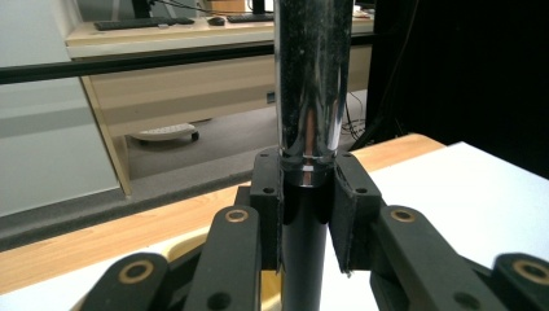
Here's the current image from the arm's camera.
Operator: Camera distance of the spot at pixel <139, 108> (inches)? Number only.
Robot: 49.8
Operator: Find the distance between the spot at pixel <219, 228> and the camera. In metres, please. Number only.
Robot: 0.066
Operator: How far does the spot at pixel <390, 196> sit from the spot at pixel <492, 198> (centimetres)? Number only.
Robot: 15.0
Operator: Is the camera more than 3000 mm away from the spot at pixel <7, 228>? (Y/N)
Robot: N
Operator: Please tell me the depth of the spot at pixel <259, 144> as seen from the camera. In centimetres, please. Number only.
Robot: 183.6
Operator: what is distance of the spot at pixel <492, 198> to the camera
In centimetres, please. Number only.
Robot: 41.4
